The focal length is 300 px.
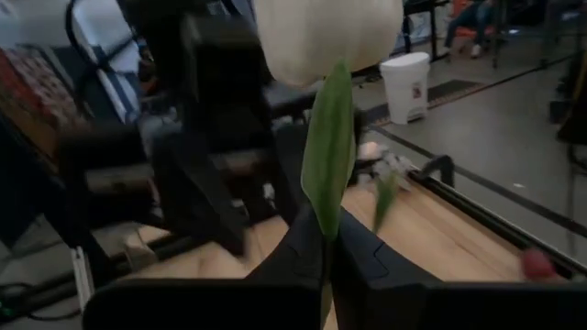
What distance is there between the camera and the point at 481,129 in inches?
99.78

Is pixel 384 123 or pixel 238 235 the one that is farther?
pixel 384 123

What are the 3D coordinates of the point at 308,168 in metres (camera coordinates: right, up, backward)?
(0.004, -0.001, -0.091)

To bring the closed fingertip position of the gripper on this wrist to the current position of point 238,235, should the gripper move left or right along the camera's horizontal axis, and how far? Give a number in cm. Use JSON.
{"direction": "left", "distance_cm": 3.5}

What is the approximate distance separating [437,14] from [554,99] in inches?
99.19

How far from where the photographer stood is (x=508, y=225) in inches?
19.72

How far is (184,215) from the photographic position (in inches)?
6.51

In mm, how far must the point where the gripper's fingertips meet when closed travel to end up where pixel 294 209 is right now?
38

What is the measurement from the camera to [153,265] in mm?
662

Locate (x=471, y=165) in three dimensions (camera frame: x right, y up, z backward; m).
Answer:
(1.261, 0.007, -2.127)

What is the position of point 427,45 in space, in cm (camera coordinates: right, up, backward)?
(210.4, 193.5, -473.2)

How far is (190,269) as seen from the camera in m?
0.625

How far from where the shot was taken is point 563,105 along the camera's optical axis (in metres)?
2.246

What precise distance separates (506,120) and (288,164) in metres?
3.048

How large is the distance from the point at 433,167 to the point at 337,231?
66.4 centimetres

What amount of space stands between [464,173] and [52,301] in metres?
2.239

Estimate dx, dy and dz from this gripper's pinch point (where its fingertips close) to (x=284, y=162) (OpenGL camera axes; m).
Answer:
(-0.017, 0.021, -0.059)

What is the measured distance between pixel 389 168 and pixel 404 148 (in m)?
2.038

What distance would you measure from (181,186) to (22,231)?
3.794 m

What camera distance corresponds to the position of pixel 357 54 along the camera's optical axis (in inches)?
3.86

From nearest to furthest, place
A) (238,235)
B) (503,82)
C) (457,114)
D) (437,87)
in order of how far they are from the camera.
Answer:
1. (238,235)
2. (457,114)
3. (503,82)
4. (437,87)

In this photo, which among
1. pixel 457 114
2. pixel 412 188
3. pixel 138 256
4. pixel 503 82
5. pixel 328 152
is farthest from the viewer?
pixel 503 82

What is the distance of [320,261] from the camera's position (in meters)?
0.067

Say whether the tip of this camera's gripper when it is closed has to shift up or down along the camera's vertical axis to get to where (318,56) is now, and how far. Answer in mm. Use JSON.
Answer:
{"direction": "up", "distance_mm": 54}

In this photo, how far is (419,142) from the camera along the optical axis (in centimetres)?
261.4

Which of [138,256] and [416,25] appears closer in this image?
[138,256]

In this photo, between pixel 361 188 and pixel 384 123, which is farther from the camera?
pixel 384 123
